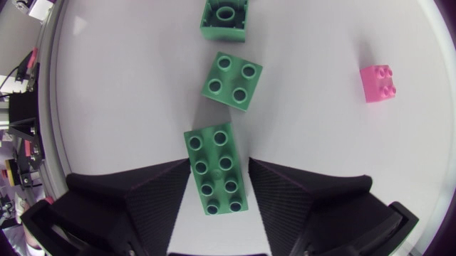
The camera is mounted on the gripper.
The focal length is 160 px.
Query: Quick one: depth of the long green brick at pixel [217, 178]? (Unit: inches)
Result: 4in
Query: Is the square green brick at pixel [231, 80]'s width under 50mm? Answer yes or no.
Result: yes
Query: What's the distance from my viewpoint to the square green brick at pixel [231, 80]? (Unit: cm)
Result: 10cm
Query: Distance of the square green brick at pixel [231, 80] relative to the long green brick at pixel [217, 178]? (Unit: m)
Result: 0.06m
